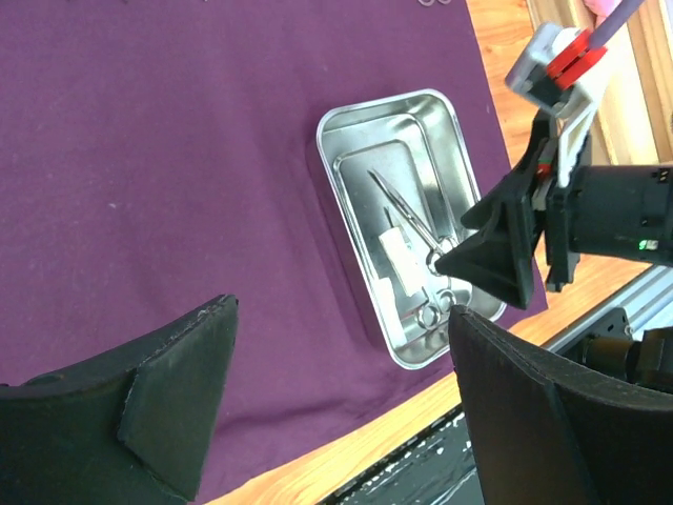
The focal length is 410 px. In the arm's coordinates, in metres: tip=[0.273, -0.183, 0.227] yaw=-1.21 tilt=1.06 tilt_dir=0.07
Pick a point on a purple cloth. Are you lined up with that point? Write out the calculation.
Purple cloth: pixel (160, 120)
Spot straight below the gripper: (227, 302)
Offset right in the image ≈ -0.060 m
Offset up in the image ≈ 0.141 m
Image right, in the arm's axes = (cos(yaw), sin(yaw)) = (cos(-1.21), sin(-1.21)) = (0.353, -0.936)
Image up, in the arm's axes = (-sin(yaw), cos(yaw)) = (0.936, 0.353)
Move = offset right × image right + offset up × image up = -0.060 × (0.353, -0.936) + 0.141 × (0.936, 0.353) = (0.111, 0.106) m
Target = tip + move = (0.273, -0.183) + (0.111, 0.106) = (0.384, -0.077) m
Distance to move = √(0.111² + 0.106²) = 0.153 m
Lined up (within 0.02 m)? 0.153 ≥ 0.02, so no
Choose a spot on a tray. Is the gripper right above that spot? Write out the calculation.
Tray: pixel (405, 137)
Spot straight below the gripper: (227, 302)
Offset right in the image ≈ 0.174 m
Offset up in the image ≈ 0.175 m
Image right, in the arm's axes = (cos(yaw), sin(yaw)) = (cos(-1.21), sin(-1.21)) = (0.353, -0.936)
Image up, in the arm's axes = (-sin(yaw), cos(yaw)) = (0.936, 0.353)
Move = offset right × image right + offset up × image up = 0.174 × (0.353, -0.936) + 0.175 × (0.936, 0.353) = (0.225, -0.101) m
Target = tip + move = (0.273, -0.183) + (0.225, -0.101) = (0.498, -0.284) m
Distance to move = √(0.225² + (-0.101)²) = 0.247 m
Lined up (within 0.02 m)? 0.247 ≥ 0.02, so no
